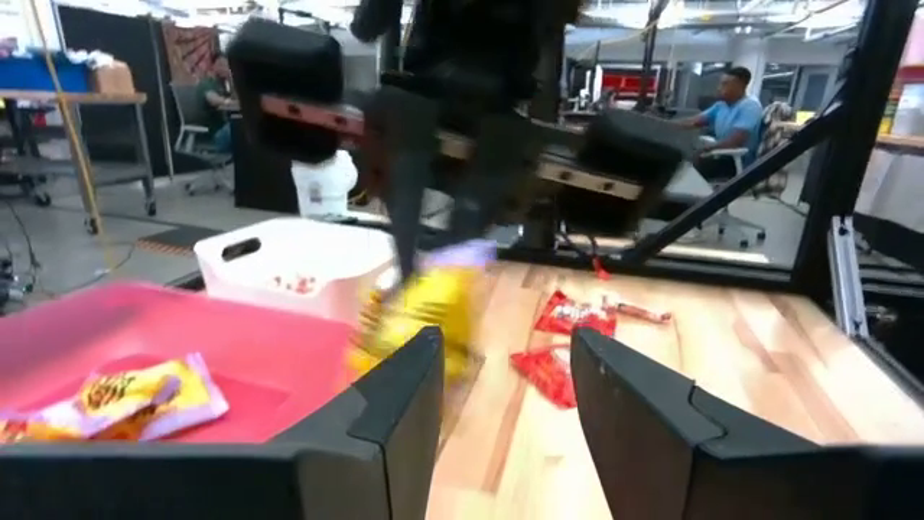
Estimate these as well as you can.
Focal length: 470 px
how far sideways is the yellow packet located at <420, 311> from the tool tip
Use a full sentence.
The left/right gap between the gripper fingers and the yellow packet located at <420, 311> measures 25 mm to the left.
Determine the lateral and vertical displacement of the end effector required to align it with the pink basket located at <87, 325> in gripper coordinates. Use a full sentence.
To line the gripper up with the pink basket located at <87, 325> in its own frame, it should move 327 mm to the left and 125 mm down.
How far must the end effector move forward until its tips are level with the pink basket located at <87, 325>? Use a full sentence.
The forward offset of the pink basket located at <87, 325> from the gripper's fingertips along the gripper's axis is 248 mm.
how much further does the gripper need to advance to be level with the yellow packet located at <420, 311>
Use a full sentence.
The remaining forward travel before the fingers are even with the yellow packet located at <420, 311> is 43 mm.
